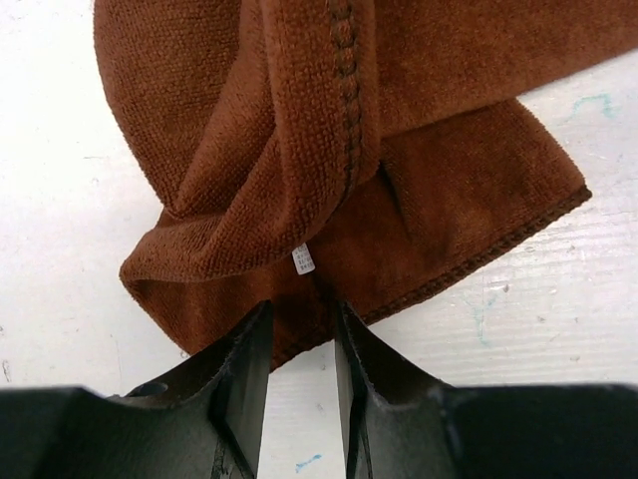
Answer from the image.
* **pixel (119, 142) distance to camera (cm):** 16.0
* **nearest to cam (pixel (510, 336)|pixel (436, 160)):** pixel (436, 160)
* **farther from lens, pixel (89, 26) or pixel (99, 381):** pixel (99, 381)
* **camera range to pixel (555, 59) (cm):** 12.6
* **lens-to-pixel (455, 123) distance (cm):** 13.6
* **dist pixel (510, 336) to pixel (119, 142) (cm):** 18.4
